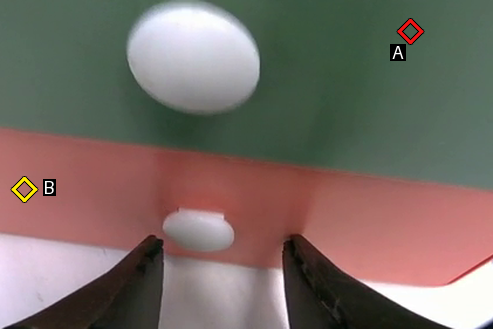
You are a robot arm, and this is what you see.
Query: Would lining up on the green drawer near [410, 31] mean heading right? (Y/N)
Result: Y
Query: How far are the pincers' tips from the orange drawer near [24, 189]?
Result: 6.2 centimeters
